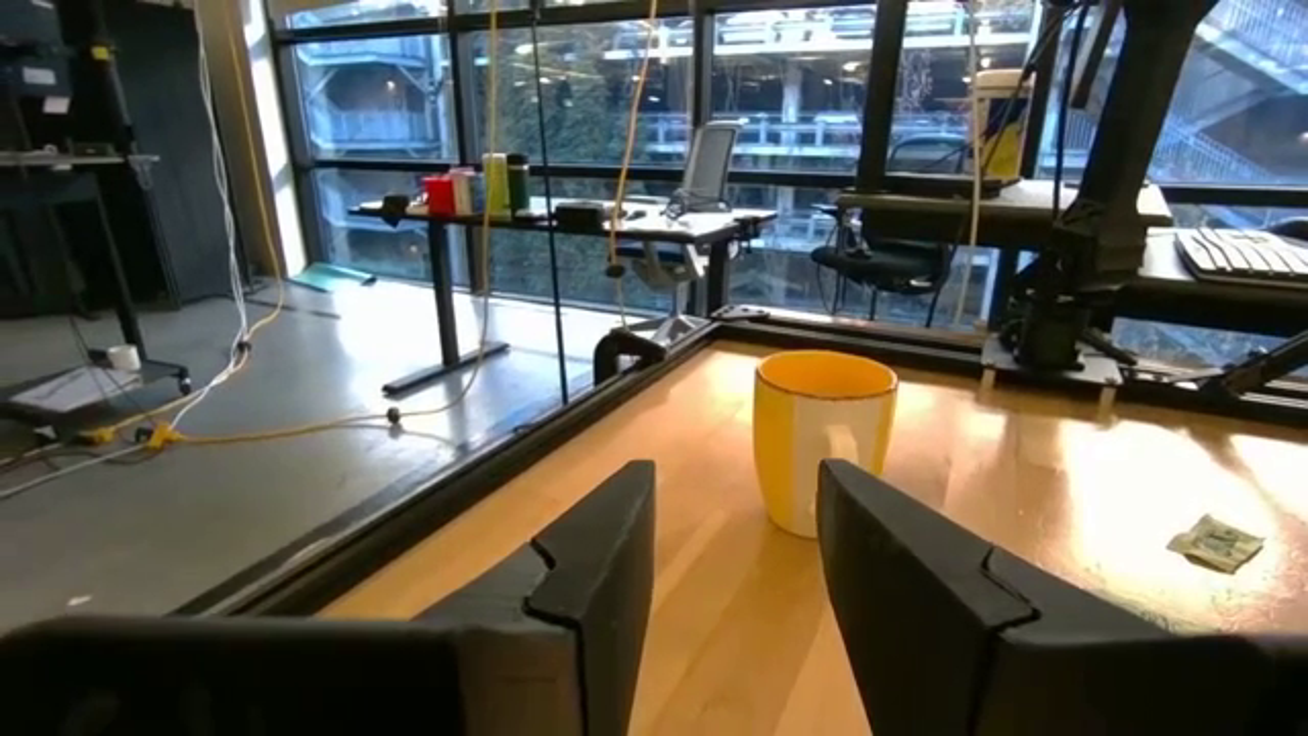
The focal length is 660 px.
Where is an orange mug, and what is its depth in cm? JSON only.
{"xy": [822, 438], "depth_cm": 37.8}
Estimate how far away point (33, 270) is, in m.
3.166
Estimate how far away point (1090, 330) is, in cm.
68.9
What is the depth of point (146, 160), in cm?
338.8
